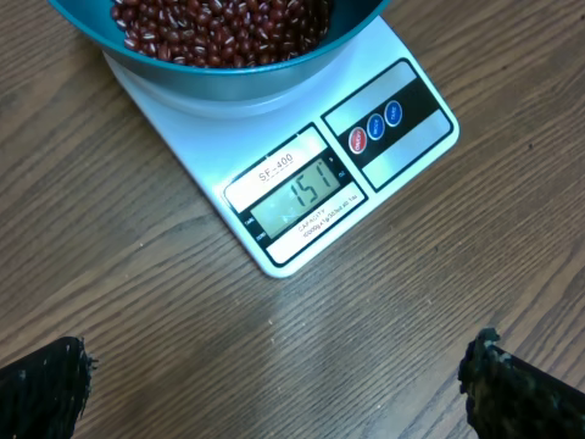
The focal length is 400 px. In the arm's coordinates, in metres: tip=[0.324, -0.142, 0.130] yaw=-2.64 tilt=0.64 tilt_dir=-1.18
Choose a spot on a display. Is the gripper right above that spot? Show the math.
Display: pixel (308, 188)
Spot straight below the gripper: (260, 319)
Offset right in the picture: about 0.026 m
Offset up in the picture: about 0.075 m
Picture right, in the arm's axes = (cos(yaw), sin(yaw)) = (cos(-2.64), sin(-2.64)) = (-0.877, -0.481)
Picture up, in the arm's axes = (-sin(yaw), cos(yaw)) = (0.481, -0.877)
Move = offset right * picture right + offset up * picture up = 0.026 * (-0.877, -0.481) + 0.075 * (0.481, -0.877) = (0.013, -0.078) m
Goal = tip + move = (0.324, -0.142) + (0.013, -0.078) = (0.337, -0.220) m
Distance to move = sqrt(0.013^2 + (-0.078)^2) = 0.079 m
Lined up (within 0.02 m)? 0.079 >= 0.02, so no
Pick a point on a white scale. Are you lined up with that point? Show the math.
White scale: pixel (297, 157)
Spot straight below the gripper: (260, 319)
Offset right in the picture: about 0.019 m
Offset up in the picture: about 0.092 m
Picture right, in the arm's axes = (cos(yaw), sin(yaw)) = (cos(-2.64), sin(-2.64)) = (-0.877, -0.481)
Picture up, in the arm's axes = (-sin(yaw), cos(yaw)) = (0.481, -0.877)
Move = offset right * picture right + offset up * picture up = 0.019 * (-0.877, -0.481) + 0.092 * (0.481, -0.877) = (0.028, -0.090) m
Goal = tip + move = (0.324, -0.142) + (0.028, -0.090) = (0.352, -0.232) m
Distance to move = sqrt(0.028^2 + (-0.090)^2) = 0.094 m
Lined up (within 0.02 m)? 0.094 >= 0.02, so no
